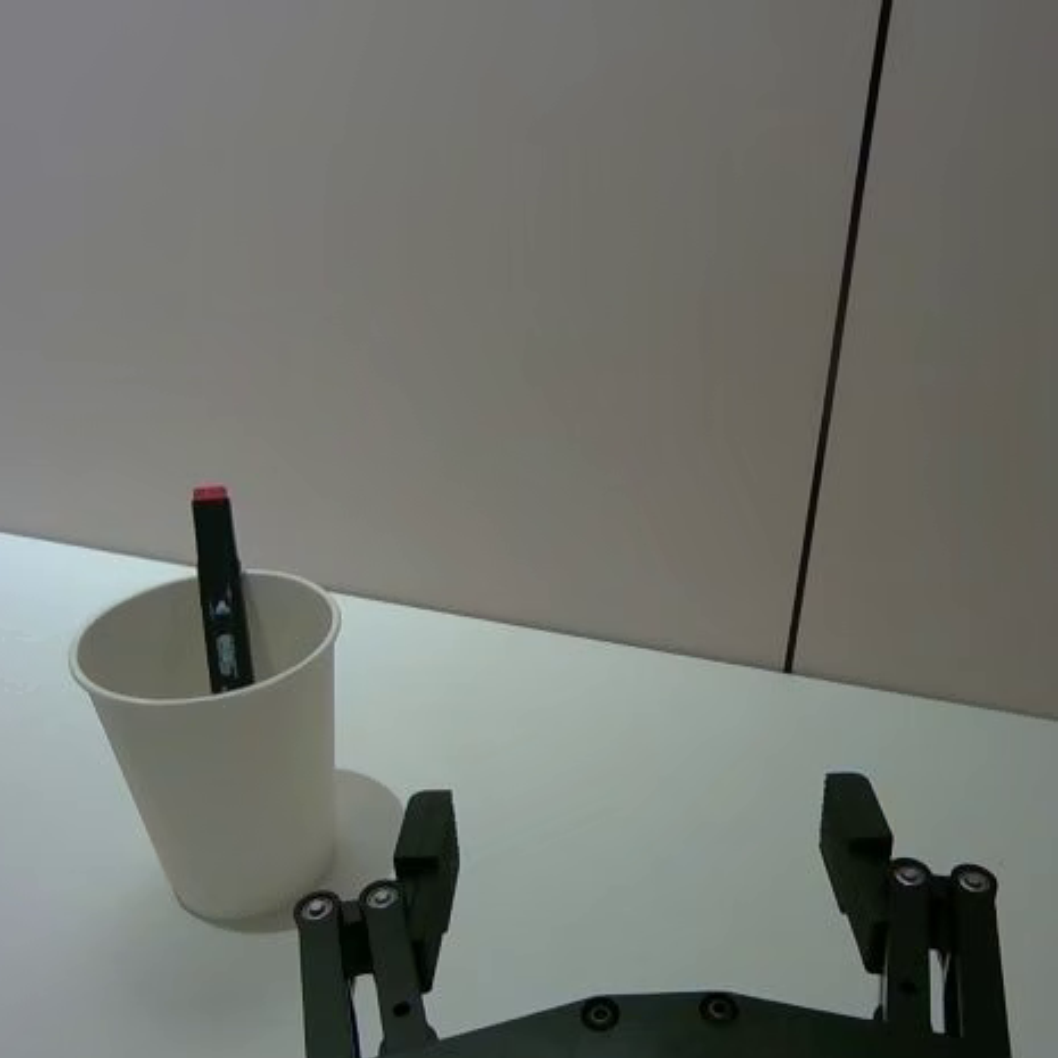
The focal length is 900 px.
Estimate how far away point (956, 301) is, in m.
0.401
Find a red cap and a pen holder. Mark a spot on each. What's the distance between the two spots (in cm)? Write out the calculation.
Red cap: pixel (212, 494), depth ≈ 34.2 cm
Pen holder: pixel (217, 763), depth ≈ 29.7 cm
Difference in the image plane ≈ 9.5 cm
Depth difference = 34.2 − 29.7 = 4.5 cm
Total distance = √(difference in the image plane² + depth difference²) = √(9.5² + 4.5²) = 10.5 cm
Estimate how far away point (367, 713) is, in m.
0.460
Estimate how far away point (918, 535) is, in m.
0.453
